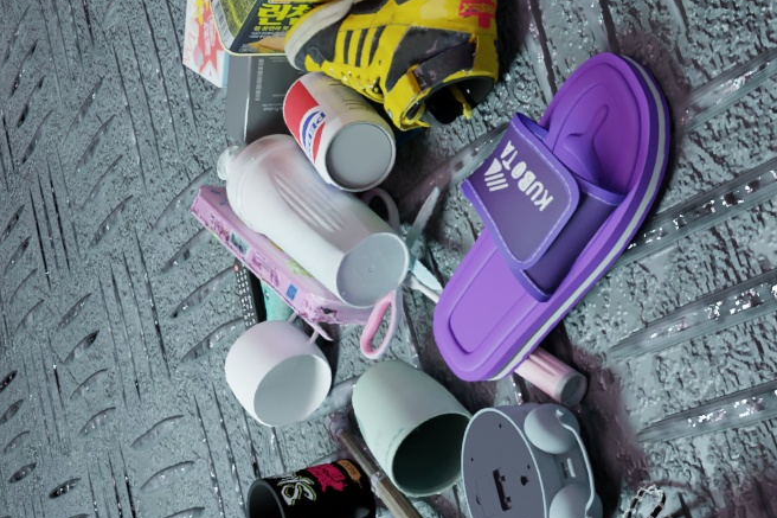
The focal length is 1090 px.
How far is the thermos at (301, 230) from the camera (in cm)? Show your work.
Edges: (228, 148), (392, 291)
True span parallel to the image plane ~ 19.4 cm
Span in the image = sqrt((392 - 228)**2 + (291 - 148)**2) = 218 px
Distance = focal length * true span / span in the image = 1090 * 19.4 / 218 = 97.0 cm
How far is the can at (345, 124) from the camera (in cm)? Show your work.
Edges: (299, 77), (380, 184)
True span parallel to the image plane ~ 11.6 cm
Span in the image = sqrt((380 - 299)**2 + (184 - 77)**2) = 134 px
Distance = focal length * true span / span in the image = 1090 * 11.6 / 134 = 94.4 cm
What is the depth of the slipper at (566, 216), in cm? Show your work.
Edges: (652, 76), (438, 351)
True span parallel to the image plane ~ 24.1 cm
Span in the image = sqrt((652 - 438)**2 + (351 - 76)**2) = 348 px
Distance = focal length * true span / span in the image = 1090 * 24.1 / 348 = 75.5 cm
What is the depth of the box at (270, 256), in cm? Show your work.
Edges: (196, 196), (359, 326)
True span parallel to the image plane ~ 20.3 cm
Span in the image = sqrt((359 - 196)**2 + (326 - 196)**2) = 208 px
Distance = focal length * true span / span in the image = 1090 * 20.3 / 208 = 106.4 cm
